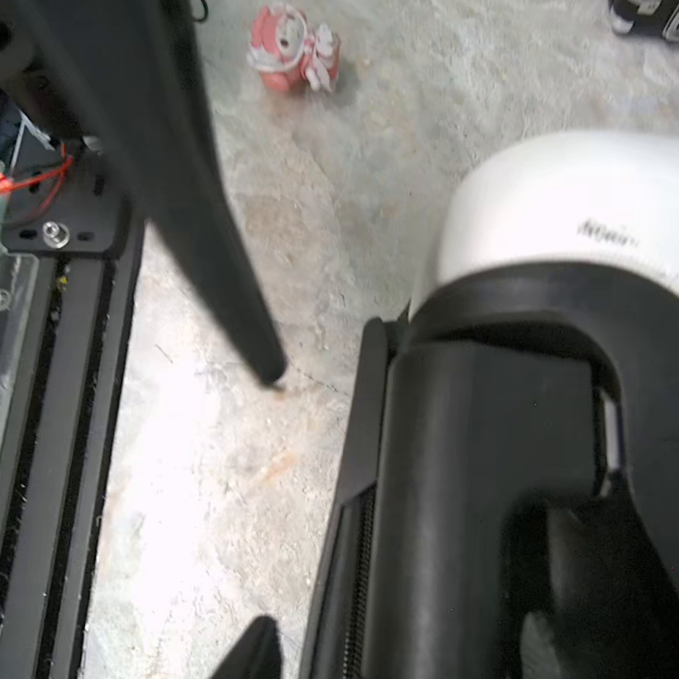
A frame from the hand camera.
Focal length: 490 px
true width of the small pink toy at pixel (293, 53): 0.06 metres
